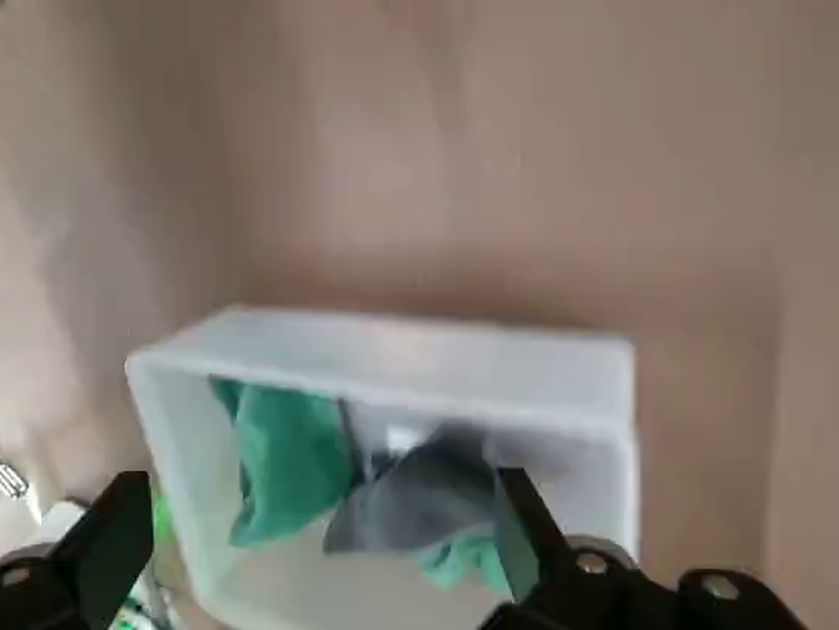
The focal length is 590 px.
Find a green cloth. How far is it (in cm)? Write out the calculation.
Position in the image: (295, 457)
Edges: (242, 462), (349, 450)
Apparent size = sqrt((349 - 242)**2 + (462 - 450)**2) = 108 px
Actual size ~ 8.3 cm
Depth = focal length * actual size / apparent size = 590 * 8.3 / 108 = 45.3 cm
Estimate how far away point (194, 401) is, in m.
0.43
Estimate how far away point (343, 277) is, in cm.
41.3
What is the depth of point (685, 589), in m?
0.09
